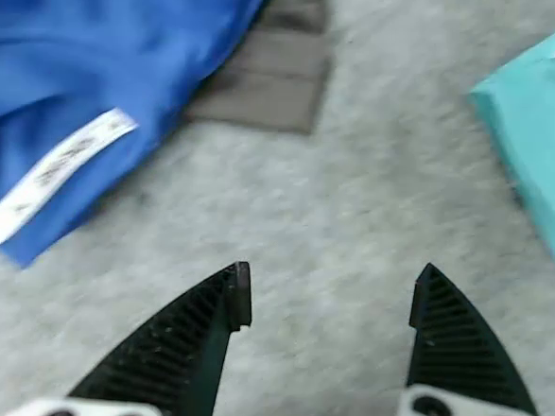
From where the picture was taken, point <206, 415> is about 9.6 cm away.
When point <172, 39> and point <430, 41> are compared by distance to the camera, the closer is point <172, 39>.
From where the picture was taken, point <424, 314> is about 10.5 cm away.
